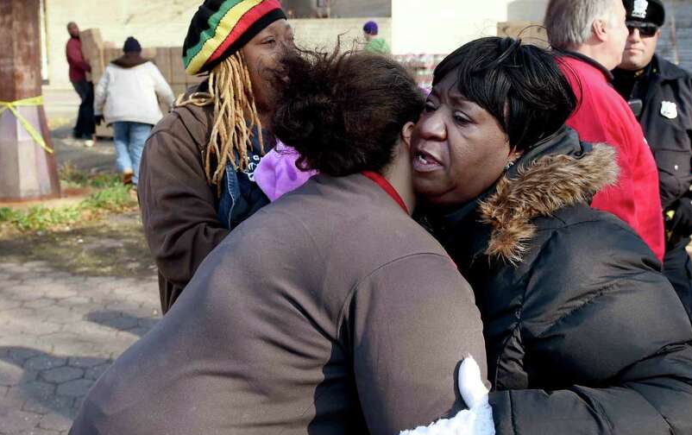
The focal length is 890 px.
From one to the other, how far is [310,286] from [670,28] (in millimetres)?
24011

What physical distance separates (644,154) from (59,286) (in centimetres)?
554

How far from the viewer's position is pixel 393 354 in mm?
1420

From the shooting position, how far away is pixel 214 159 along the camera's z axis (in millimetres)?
2563

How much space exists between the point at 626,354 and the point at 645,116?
8.83 ft

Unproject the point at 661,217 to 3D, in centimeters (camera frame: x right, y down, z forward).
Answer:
(98, 0, 282)

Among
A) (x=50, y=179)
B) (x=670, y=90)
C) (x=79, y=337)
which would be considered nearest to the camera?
(x=670, y=90)

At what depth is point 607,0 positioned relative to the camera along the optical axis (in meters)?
2.97

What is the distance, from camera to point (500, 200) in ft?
5.60

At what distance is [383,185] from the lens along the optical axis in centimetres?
166

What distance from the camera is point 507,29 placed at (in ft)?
49.7

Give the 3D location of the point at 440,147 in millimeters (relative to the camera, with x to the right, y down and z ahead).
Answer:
(180, -134, 1711)

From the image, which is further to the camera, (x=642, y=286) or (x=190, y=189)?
(x=190, y=189)

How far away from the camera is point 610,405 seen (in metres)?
1.45

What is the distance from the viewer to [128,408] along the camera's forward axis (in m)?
1.59

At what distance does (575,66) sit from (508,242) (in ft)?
4.33

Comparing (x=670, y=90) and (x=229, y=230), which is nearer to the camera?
(x=229, y=230)

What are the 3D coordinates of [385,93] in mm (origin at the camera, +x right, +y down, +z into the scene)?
(73, -231, 1673)

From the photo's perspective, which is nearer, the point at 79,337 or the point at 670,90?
the point at 670,90

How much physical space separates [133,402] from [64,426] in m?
3.19

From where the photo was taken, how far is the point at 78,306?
261 inches

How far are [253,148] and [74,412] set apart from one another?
2668 mm

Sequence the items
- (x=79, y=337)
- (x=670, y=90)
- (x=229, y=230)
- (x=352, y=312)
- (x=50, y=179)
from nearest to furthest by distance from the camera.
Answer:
(x=352, y=312) < (x=229, y=230) < (x=670, y=90) < (x=79, y=337) < (x=50, y=179)
